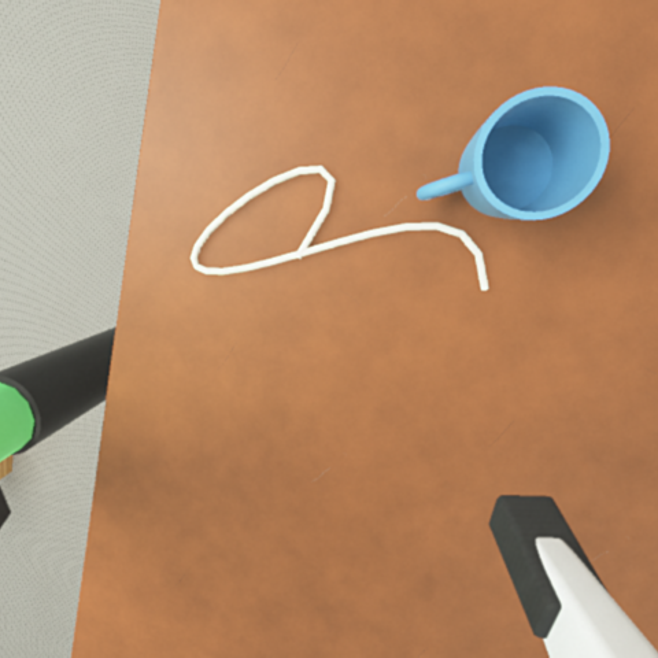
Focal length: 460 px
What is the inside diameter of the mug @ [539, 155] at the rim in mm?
71 mm.

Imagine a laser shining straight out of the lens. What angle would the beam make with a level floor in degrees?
77°.

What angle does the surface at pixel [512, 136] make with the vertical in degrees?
90°.

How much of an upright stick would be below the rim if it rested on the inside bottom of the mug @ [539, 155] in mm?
72 mm.

